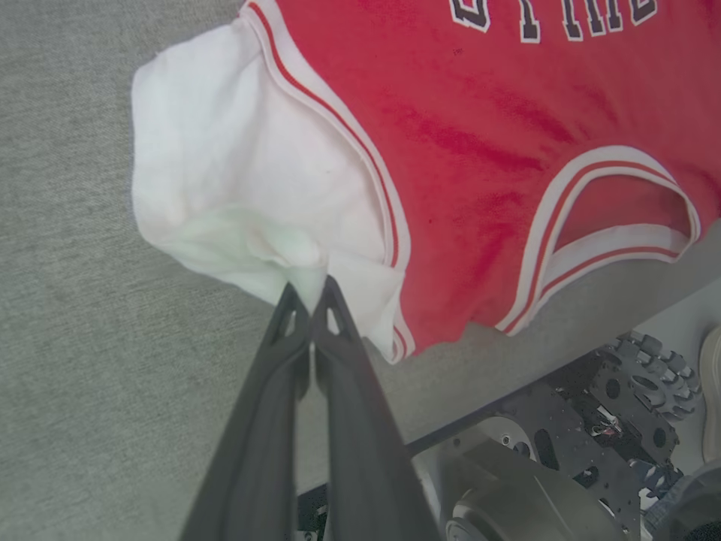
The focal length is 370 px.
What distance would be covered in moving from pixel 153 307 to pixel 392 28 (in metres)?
0.162

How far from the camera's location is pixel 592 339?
0.838 ft

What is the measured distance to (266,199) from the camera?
148mm

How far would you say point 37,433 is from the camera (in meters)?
0.128

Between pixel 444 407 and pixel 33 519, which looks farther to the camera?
pixel 444 407

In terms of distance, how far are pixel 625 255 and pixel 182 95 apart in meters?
0.252

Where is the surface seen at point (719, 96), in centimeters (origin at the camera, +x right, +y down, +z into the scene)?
(24.5, -11.9, 25.2)

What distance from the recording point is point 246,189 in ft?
0.472

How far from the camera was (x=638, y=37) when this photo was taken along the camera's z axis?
0.740 feet

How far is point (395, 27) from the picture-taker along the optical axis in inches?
6.62

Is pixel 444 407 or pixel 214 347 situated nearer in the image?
pixel 214 347

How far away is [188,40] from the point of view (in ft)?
0.458

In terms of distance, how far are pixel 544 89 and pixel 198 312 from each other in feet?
0.678

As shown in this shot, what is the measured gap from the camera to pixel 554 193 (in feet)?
0.652

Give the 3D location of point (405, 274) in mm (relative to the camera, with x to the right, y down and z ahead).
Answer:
(21, 2, 174)

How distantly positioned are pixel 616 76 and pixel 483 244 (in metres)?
0.140

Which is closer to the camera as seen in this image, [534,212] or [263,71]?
[263,71]

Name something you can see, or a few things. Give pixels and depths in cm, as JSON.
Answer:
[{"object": "bunched white sleeve", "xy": [228, 171], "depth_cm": 13.8}]
